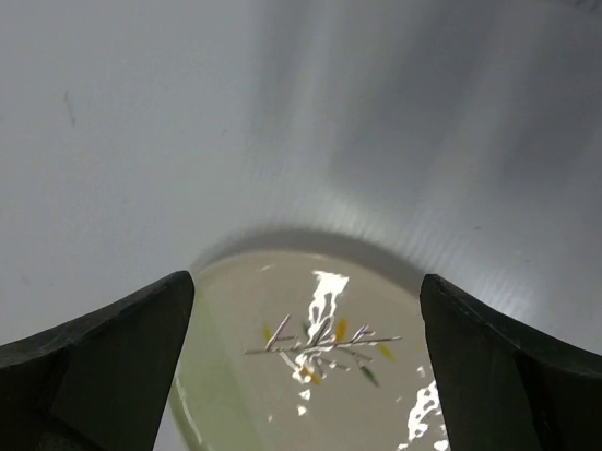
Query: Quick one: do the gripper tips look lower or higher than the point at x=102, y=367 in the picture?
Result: higher
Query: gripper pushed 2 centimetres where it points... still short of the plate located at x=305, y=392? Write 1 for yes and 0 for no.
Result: 0
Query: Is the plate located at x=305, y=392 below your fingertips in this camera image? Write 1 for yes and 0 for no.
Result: 1
